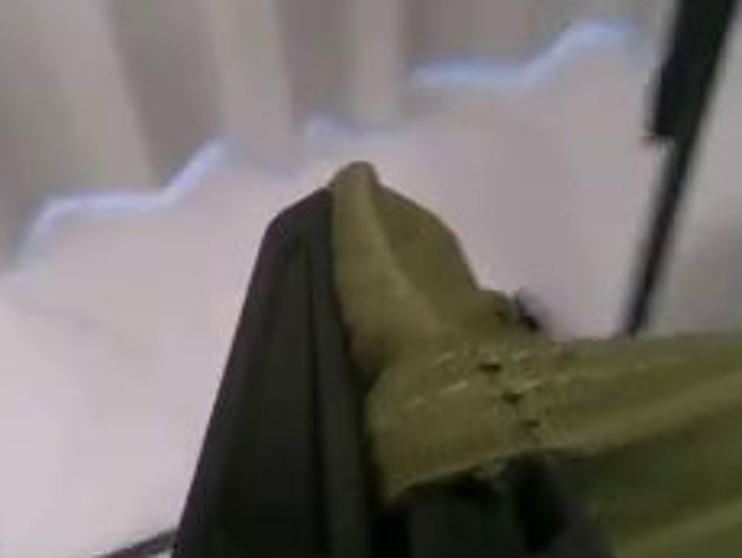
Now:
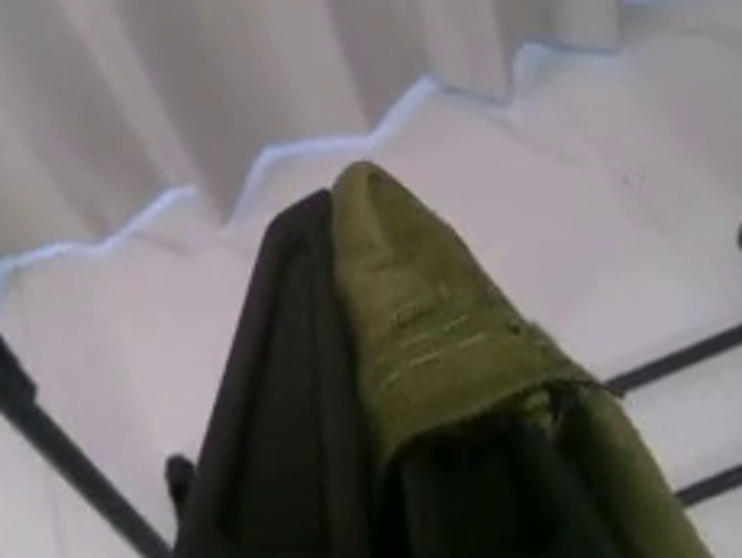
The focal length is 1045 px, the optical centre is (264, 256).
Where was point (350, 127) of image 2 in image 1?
[139, 185]
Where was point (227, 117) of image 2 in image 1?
[13, 165]
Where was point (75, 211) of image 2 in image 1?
out of view
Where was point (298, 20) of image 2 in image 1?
[93, 75]
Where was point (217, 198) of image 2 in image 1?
out of view
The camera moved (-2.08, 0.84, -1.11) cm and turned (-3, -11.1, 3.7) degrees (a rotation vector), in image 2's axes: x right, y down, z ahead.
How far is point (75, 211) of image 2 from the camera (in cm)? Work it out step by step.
Same point in image 1: out of view, so can't triangulate
Depth: about 145.0 cm
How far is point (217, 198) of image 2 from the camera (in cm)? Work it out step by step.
Same point in image 1: out of view, so can't triangulate
Depth: about 143.5 cm
